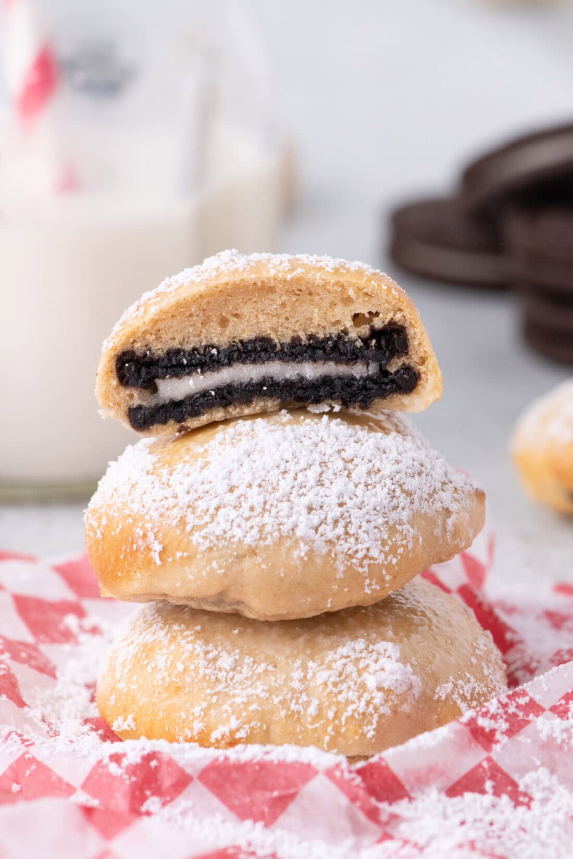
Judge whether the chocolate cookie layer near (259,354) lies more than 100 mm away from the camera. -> yes
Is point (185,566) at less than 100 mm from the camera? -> no
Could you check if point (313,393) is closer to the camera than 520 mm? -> yes
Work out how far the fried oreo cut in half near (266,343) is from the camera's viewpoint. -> 252 mm
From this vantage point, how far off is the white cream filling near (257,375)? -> 254 mm
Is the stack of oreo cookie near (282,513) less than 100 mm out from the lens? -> no
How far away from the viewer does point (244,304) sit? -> 248 mm
